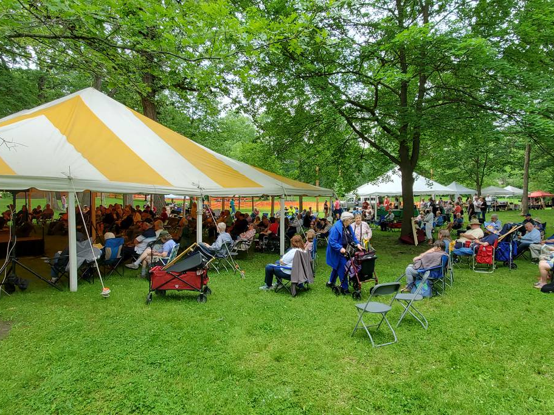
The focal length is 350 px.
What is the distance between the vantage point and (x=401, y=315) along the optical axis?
4.58m

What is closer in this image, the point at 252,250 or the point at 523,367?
the point at 523,367

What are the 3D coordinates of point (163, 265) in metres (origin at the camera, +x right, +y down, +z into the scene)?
(-1.93, 1.00, 6.07)

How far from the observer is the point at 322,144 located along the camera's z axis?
11862 millimetres

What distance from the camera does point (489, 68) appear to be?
7130 mm

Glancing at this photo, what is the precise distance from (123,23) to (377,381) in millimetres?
4209

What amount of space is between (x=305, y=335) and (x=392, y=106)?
274 inches

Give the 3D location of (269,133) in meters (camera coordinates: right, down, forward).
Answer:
(-0.22, -2.46, 11.57)

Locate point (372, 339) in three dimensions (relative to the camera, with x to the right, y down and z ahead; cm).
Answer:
(105, 143, 371)

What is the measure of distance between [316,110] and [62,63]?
7151 millimetres

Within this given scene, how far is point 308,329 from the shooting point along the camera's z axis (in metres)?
4.13

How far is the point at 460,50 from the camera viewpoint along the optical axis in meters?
6.52

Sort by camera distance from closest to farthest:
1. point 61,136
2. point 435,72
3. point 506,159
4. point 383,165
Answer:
point 61,136, point 435,72, point 383,165, point 506,159

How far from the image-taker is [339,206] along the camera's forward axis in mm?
19990

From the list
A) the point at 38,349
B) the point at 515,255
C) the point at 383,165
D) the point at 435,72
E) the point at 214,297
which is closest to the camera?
the point at 38,349

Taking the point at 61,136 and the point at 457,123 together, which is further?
the point at 457,123

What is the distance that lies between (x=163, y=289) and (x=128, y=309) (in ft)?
1.88

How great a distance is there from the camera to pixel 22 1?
3.21 m

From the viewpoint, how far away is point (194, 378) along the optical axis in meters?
3.05

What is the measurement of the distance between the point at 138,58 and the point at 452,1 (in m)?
7.85

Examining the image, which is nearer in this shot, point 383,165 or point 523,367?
point 523,367

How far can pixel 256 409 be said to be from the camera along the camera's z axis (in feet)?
8.62

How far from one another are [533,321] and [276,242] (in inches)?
253
